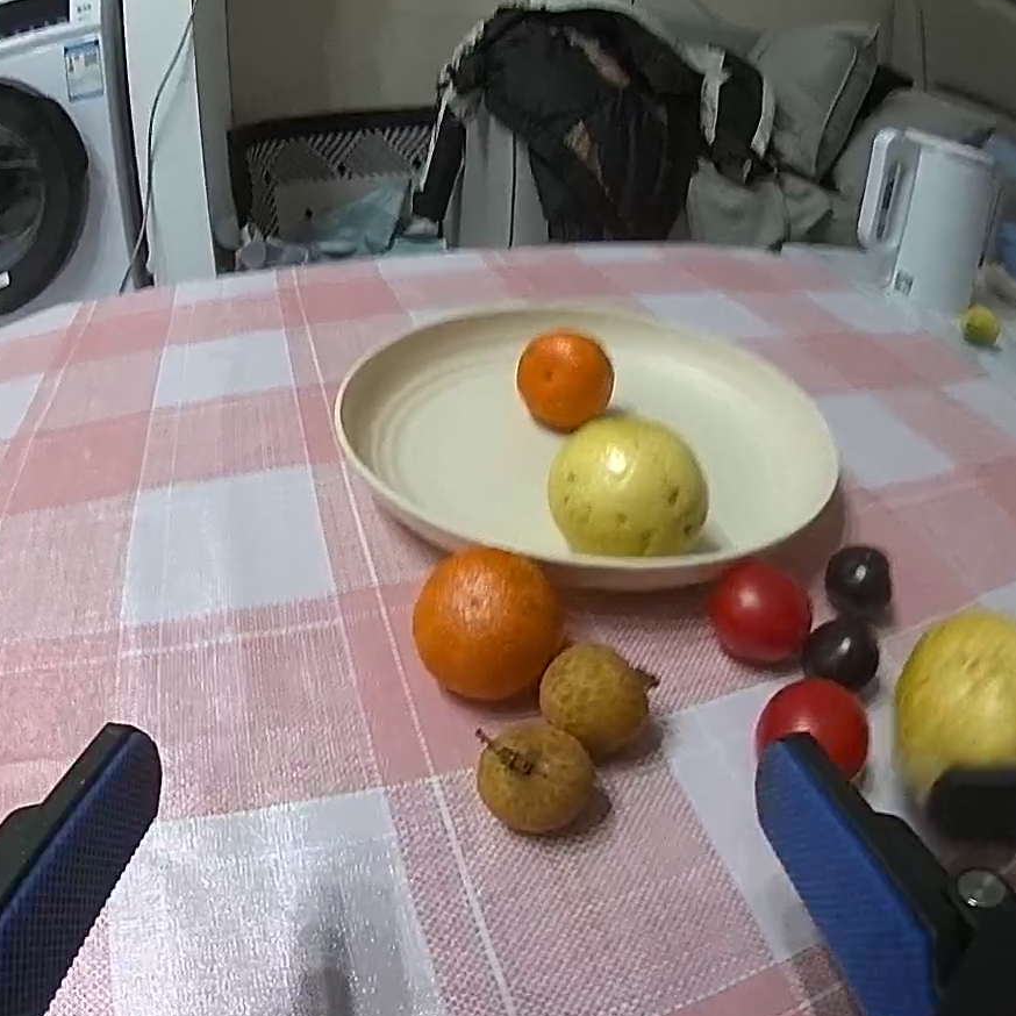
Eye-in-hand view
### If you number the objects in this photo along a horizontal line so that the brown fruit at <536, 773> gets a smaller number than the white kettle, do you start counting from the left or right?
left

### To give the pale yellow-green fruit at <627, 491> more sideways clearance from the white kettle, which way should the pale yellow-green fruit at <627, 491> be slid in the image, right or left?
left

